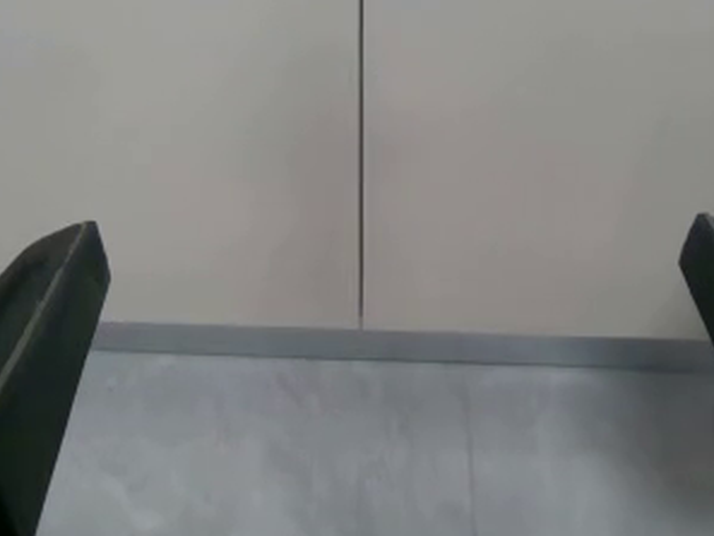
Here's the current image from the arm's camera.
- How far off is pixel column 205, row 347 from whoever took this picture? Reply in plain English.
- The z-distance from the camera to pixel column 205, row 347 is 100 centimetres.
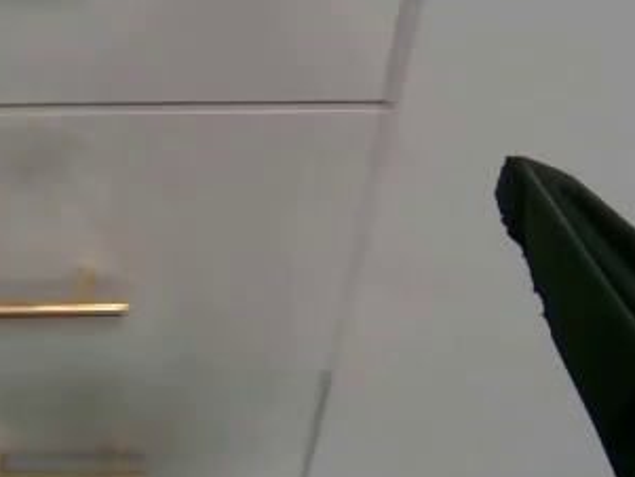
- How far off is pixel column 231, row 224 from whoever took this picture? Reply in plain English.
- The z-distance from the camera to pixel column 231, row 224 is 39 centimetres.
